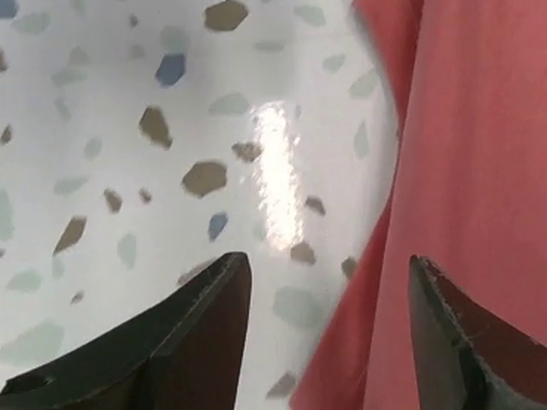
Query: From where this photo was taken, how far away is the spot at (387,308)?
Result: About 20.8 centimetres.
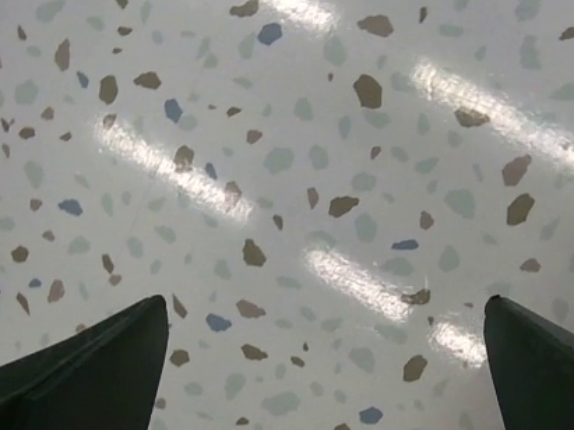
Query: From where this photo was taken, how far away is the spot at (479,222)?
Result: About 32.0 centimetres.
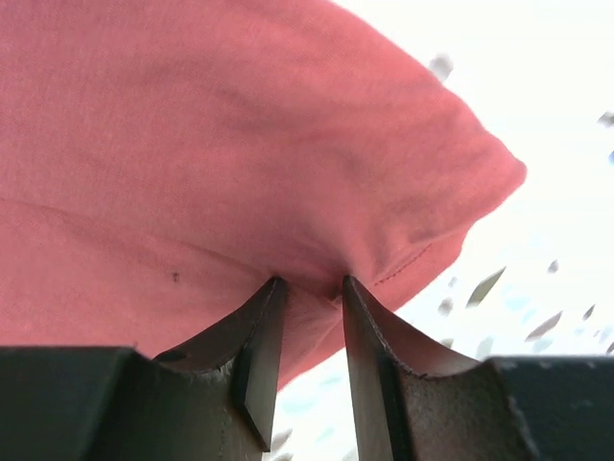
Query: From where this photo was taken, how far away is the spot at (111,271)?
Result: About 12.3 centimetres.
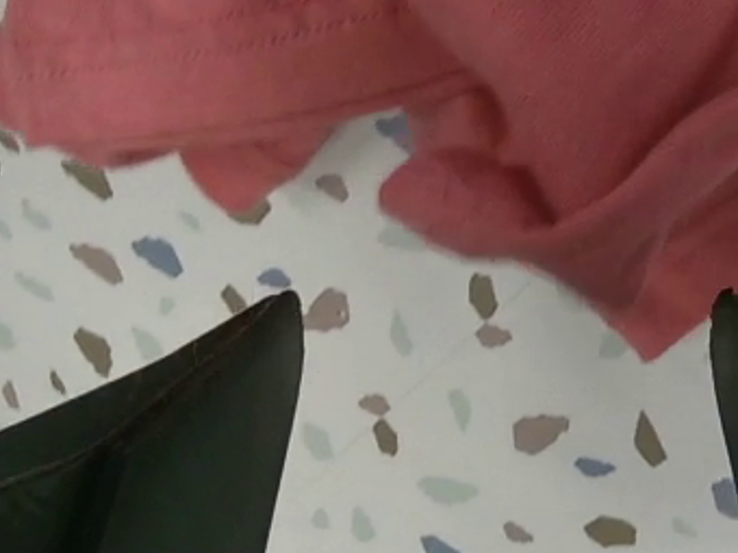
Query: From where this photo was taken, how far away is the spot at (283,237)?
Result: About 25.8 centimetres.
